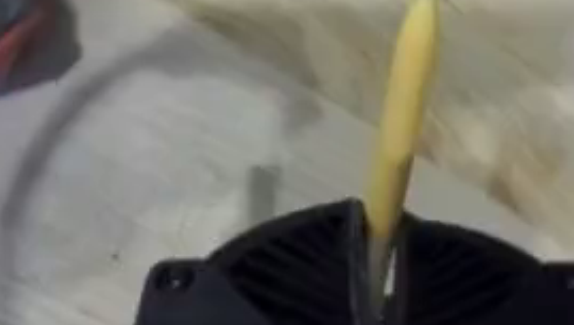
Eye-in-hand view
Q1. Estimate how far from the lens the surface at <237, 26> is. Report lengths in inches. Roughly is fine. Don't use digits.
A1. Twelve inches

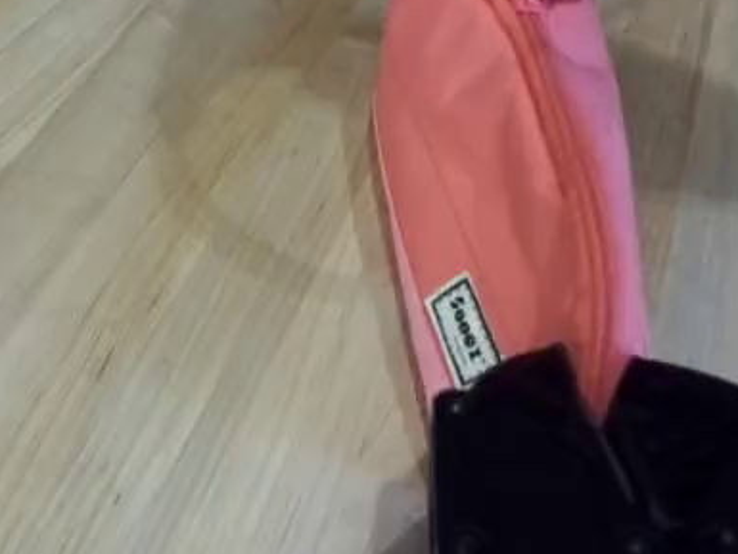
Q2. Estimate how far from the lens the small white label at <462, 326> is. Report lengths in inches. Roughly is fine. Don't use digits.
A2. Eight inches

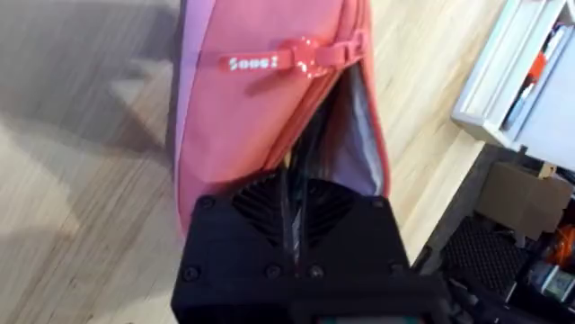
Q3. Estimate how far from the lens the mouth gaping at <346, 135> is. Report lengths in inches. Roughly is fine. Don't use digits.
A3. Eight inches

